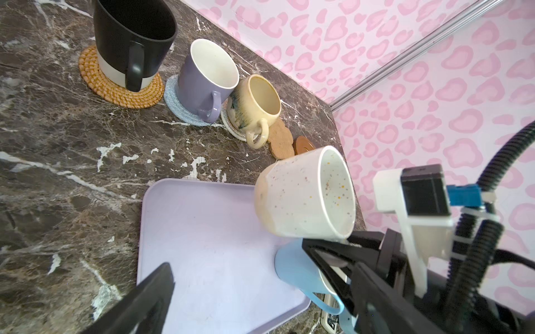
**Tell me the sideways offset of the speckled white mug located at (304,199) relative to the end effector. Report lengths in inches. Return JSON. Positive means right.**
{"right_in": 1.7}

**How far forward must the end effector still travel before its fingertips draw level with the speckled white mug located at (304,199), in inches? Return JSON.**
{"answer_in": 3.2}

**Find the distance between the tray located at (202,231) and the camera. Report lengths in inches. Return JSON.**
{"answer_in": 11.3}

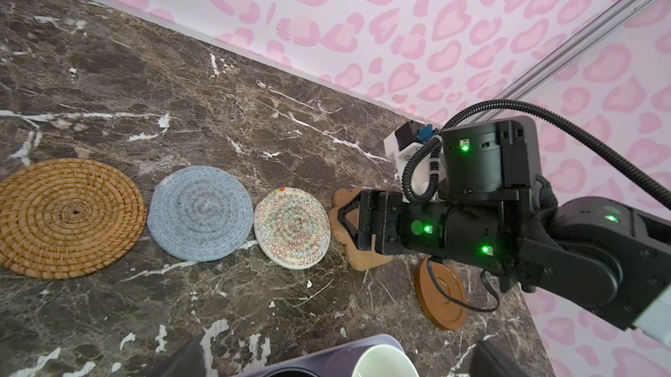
**Tell me the sideways offset of the grey-blue round located at (201,212) relative to the end effector. Report lengths in inches. Return JSON. Count right as positive.**
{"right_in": -5.6}

**How far forward must the end effector still travel before its fingertips draw level with the orange-tan round located at (63,217), in inches? Return JSON.**
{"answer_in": 5.9}

**Find the distance between the cream round located at (291,228) and the camera. Report lengths in inches. Return JSON.**
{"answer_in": 14.0}

